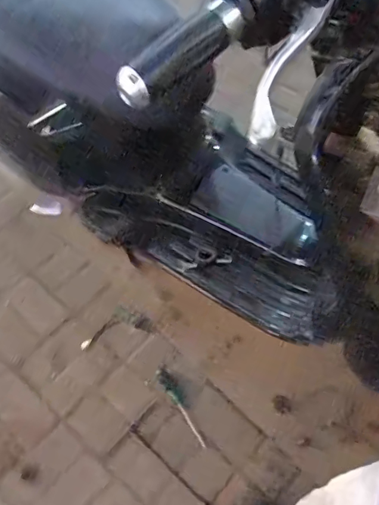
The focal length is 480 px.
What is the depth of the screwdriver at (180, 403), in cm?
126.2
